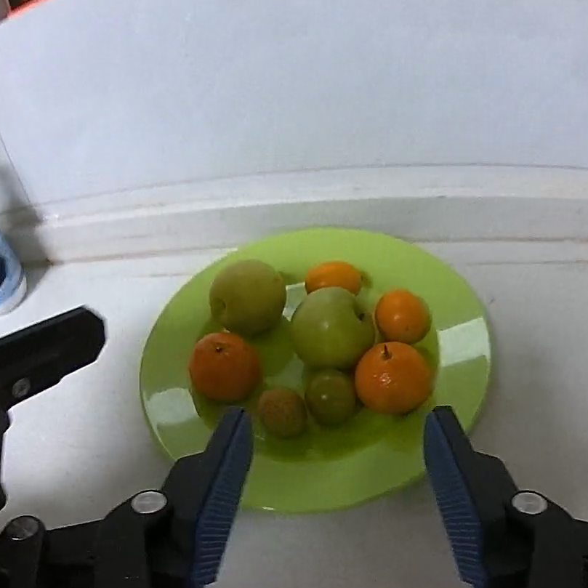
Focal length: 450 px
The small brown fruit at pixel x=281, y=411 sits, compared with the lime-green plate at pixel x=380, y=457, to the left in the photo.
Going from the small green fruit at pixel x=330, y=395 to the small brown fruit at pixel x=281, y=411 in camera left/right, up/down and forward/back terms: 2.6 centimeters left, 0.9 centimeters down and 0.5 centimeters back.
